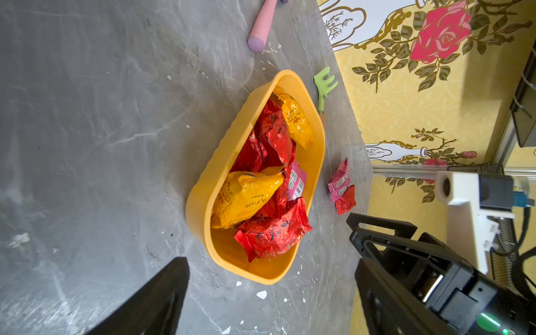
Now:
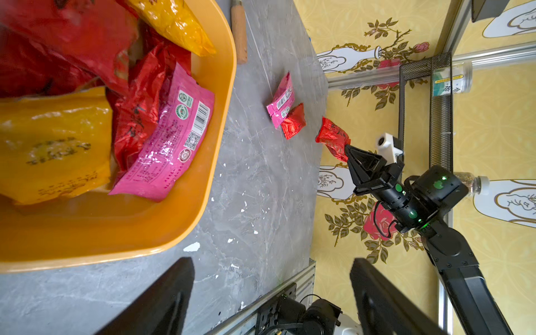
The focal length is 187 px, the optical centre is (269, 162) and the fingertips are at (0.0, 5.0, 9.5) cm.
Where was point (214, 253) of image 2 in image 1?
[273, 307]
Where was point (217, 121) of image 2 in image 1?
[307, 194]
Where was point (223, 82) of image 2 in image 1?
[314, 167]
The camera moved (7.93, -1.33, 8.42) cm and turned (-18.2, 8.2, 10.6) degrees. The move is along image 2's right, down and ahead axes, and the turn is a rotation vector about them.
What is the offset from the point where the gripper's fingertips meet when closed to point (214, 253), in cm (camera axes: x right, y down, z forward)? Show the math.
Same point in image 1: (273, 307)
Lens distortion: small
With the camera's turn undone = (273, 307) rotated by (18.2, -8.2, -10.6) degrees = (265, 228)
Shift in x = 265 − 214 = 51 px
Pixels from centre = 265 − 269 = -4 px
Depth = (focal length × move right − pixels from centre × move ahead) / shift = (187 × 7.93 − (-4) × 8.42) / 51 = (1482.91 − (-33.68)) / 51 = 1516.59 / 51 = 29.7 cm
Right of the camera ≈ -8.6 cm
Down from the camera ≈ 13.4 cm
Offset = (right, down, depth) − fingertips = (-8.6, 13.4, 29.7) − (0.0, 5.0, 9.5) = (-8.6, 8.4, 20.2) cm
Between the fingers? no
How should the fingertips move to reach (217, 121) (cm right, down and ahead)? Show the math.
Same point in image 1: (307, 194)
Lens distortion: small
With the camera's turn undone = (307, 194) rotated by (18.2, -8.2, -10.6) degrees = (279, 129)
Shift in x = 279 − 217 = 62 px
Pixels from centre = 279 − 269 = 10 px
Depth = (focal length × move right − pixels from centre × move ahead) / shift = (187 × 7.93 − 10 × 8.42) / 62 = (1482.91 − 84.2) / 62 = 1398.71 / 62 = 22.6 cm
Right of the camera ≈ -6.2 cm
Down from the camera ≈ -4.7 cm
Offset = (right, down, depth) − fingertips = (-6.2, -4.7, 22.6) − (0.0, 5.0, 9.5) = (-6.2, -9.7, 13.1) cm
Between the fingers? no
